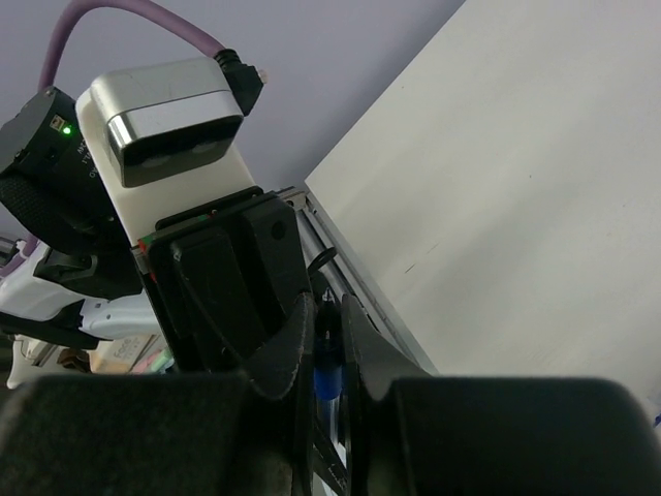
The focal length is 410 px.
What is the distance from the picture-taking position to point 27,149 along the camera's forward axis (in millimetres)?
174

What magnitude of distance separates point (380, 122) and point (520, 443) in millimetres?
608

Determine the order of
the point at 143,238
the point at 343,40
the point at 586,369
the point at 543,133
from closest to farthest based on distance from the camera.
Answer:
the point at 143,238 < the point at 586,369 < the point at 543,133 < the point at 343,40

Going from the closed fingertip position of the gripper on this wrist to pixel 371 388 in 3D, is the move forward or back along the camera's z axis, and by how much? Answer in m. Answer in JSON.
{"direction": "back", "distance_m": 0.082}

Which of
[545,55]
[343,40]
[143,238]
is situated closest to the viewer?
[143,238]

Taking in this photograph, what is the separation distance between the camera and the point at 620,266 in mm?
326

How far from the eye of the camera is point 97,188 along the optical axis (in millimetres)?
197

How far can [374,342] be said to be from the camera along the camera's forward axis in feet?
0.322

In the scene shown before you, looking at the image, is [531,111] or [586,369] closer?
[586,369]

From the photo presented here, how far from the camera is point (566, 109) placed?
413 millimetres

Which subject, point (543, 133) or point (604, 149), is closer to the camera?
point (604, 149)

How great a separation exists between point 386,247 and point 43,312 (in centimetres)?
37.6

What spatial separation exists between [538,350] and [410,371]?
0.310 meters

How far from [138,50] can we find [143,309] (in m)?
0.332

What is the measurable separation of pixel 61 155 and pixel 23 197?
1.06 inches

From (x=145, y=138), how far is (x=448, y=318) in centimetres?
34.9

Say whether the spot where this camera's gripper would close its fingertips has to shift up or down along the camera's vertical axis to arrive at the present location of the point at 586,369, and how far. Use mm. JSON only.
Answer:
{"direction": "down", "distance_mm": 72}

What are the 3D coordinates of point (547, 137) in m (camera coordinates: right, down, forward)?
(0.220, -0.118, 0.414)

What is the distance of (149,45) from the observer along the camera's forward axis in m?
0.511

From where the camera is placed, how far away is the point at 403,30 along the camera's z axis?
618 millimetres

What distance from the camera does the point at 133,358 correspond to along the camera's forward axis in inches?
30.90

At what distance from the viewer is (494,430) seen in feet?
0.104

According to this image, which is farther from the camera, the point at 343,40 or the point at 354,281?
the point at 343,40

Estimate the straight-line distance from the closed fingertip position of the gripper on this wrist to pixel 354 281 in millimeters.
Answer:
362

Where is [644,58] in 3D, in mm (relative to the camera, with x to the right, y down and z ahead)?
(296, -185, 382)

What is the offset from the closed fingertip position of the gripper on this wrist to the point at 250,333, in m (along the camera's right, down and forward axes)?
(-0.033, 0.014, 0.017)

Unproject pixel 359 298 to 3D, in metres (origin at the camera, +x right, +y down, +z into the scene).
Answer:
(0.031, 0.056, 0.494)
